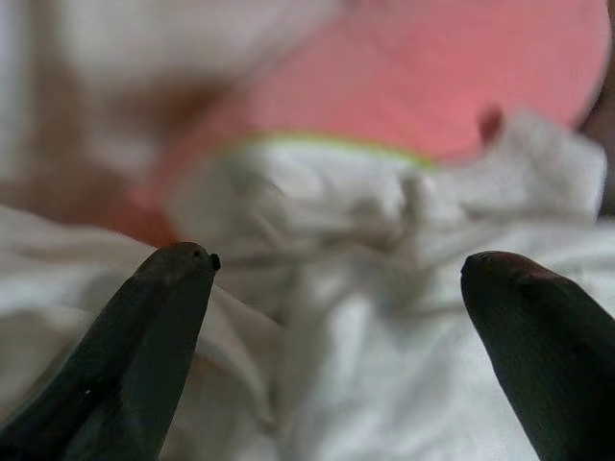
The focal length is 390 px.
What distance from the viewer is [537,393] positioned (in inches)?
2.93

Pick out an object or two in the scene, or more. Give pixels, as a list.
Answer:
- pink garment (432, 78)

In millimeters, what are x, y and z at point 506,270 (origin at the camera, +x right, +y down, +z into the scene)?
(44, 10, 85)

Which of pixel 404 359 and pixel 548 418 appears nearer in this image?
pixel 548 418

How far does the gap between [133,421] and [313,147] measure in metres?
0.125

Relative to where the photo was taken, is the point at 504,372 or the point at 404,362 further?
the point at 404,362

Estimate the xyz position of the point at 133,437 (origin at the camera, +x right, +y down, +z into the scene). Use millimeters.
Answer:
(-29, 35, 65)

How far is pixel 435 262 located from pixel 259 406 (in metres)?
0.077

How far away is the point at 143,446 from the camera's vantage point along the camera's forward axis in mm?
68

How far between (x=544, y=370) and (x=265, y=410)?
78 millimetres

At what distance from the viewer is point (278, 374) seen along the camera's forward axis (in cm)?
12.0

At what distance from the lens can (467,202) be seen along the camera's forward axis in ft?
0.519

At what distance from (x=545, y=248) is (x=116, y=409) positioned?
137mm

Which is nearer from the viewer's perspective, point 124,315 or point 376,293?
point 124,315

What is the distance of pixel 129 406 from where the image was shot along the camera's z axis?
0.063m

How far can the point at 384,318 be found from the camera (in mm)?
129

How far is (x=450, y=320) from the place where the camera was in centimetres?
12.5

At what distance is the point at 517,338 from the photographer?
0.260ft
